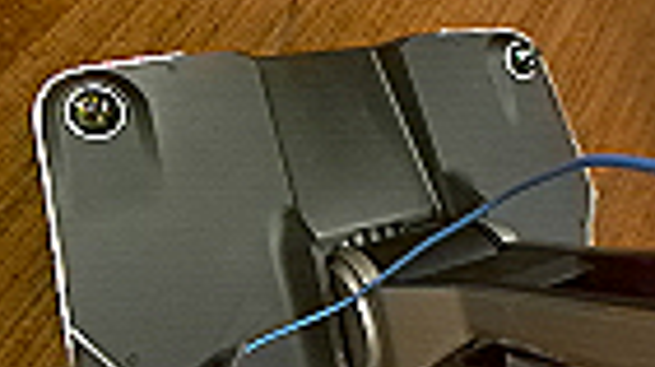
Q: Depth estimate for point x=16, y=313, please. Reply in plain English.
A: 585 mm from the camera.
Q: For this image, determine the depth of point x=150, y=225. Reply in plain English.
A: It's roughly 396 mm from the lens.
Q: Is it the case that point x=490, y=155 is closer to the camera than point x=146, y=76?
A: No
Q: What's the distance from my viewpoint to point x=183, y=127? Reply in plain English.
A: Roughly 422 mm.
Q: Depth of point x=67, y=197 from the viewer? Reply in plain English.
A: Its depth is about 375 mm.
